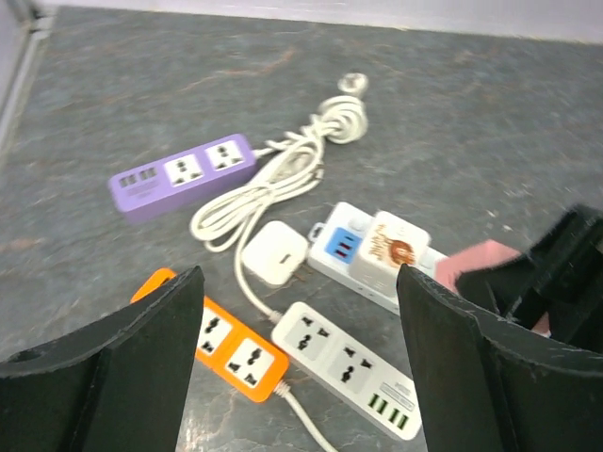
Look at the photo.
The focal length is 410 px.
fingertips → the white power strip located at (340, 363) = 257 mm.
